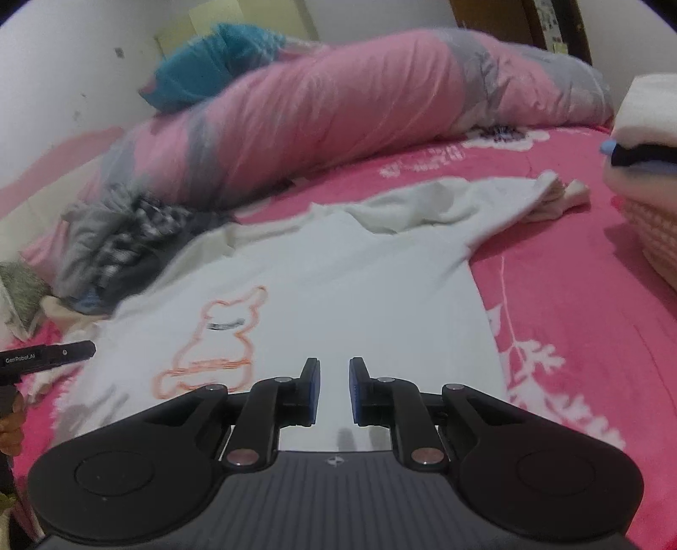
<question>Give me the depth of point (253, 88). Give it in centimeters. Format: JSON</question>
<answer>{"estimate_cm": 54.5}</answer>
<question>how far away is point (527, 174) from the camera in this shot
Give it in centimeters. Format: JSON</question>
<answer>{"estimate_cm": 42.3}</answer>
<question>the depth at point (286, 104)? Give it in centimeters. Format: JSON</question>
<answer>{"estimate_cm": 53.0}</answer>
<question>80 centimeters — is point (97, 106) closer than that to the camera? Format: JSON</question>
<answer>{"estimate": false}</answer>
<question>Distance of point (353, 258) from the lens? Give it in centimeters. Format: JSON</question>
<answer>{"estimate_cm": 36.3}</answer>
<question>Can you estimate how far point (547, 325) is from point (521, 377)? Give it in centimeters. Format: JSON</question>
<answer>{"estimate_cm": 5.8}</answer>
